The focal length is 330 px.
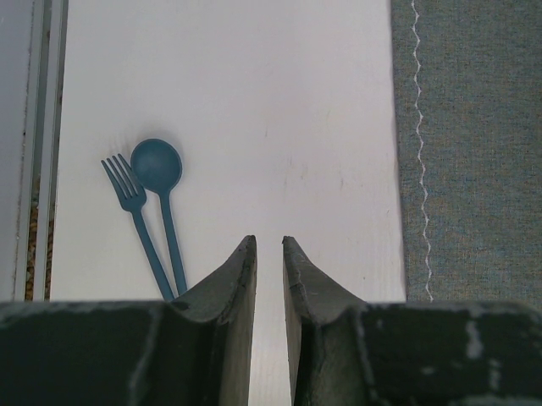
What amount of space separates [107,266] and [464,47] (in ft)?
1.212

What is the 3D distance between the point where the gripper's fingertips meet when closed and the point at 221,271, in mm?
51

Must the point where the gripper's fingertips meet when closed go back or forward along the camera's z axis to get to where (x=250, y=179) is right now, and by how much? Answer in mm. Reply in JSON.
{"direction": "forward", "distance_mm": 138}

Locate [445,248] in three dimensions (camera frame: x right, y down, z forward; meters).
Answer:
(0.149, 0.039, 0.283)

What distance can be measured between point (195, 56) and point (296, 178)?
142 millimetres

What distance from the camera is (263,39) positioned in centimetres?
29.3

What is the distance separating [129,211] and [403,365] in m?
0.290

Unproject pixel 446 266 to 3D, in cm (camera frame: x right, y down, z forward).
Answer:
(14.9, 5.4, 28.2)

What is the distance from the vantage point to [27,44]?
1.109ft

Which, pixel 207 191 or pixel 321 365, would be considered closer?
pixel 321 365

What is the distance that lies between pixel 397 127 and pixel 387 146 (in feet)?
0.063

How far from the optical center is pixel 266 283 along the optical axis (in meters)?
0.282

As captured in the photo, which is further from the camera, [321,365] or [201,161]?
[201,161]

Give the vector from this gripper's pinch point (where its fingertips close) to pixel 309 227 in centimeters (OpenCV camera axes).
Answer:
(3.3, 0.2, 13.5)

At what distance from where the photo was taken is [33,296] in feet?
1.069

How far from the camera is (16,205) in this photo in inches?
13.05

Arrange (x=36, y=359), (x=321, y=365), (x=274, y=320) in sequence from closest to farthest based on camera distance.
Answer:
1. (x=36, y=359)
2. (x=321, y=365)
3. (x=274, y=320)

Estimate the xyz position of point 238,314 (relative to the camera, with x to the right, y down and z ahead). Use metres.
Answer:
(-0.008, 0.024, 0.071)

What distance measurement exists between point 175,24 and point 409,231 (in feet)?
0.910

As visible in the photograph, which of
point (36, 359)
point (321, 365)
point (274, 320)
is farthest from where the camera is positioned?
point (274, 320)

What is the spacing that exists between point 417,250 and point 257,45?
0.228 metres

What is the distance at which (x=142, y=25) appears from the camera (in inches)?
11.62

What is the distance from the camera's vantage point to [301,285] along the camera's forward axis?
0.090 metres

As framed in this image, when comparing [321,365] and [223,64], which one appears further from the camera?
[223,64]

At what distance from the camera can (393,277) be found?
28.2cm

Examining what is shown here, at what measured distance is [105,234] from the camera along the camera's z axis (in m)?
0.286

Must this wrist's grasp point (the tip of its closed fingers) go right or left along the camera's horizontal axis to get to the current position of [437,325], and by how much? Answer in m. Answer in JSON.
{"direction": "right", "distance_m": 0.018}
